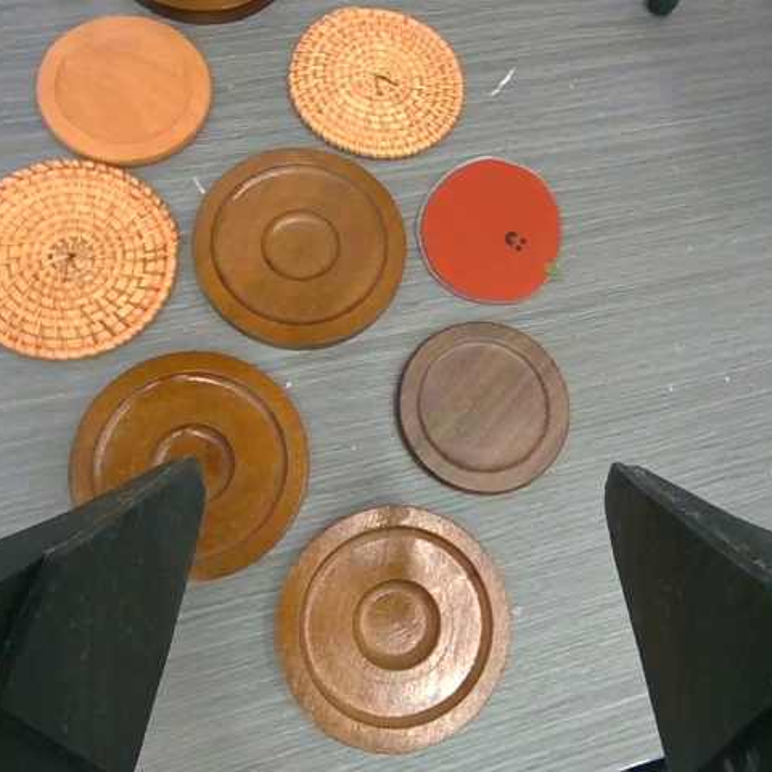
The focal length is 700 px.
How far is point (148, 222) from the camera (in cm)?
35.5
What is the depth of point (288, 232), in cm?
36.2
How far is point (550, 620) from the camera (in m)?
0.340
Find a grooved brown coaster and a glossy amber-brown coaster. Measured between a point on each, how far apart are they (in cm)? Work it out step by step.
Grooved brown coaster: at (195, 406), depth ≈ 33.2 cm
Glossy amber-brown coaster: at (393, 610), depth ≈ 32.5 cm
Gap in the image plane ≈ 13.5 cm
Depth gap = 33.2 - 32.5 = 0.7 cm
Total distance = sqrt(gap in the image plane^2 + depth gap^2) = sqrt(13.5^2 + 0.7^2) = 13.5 cm
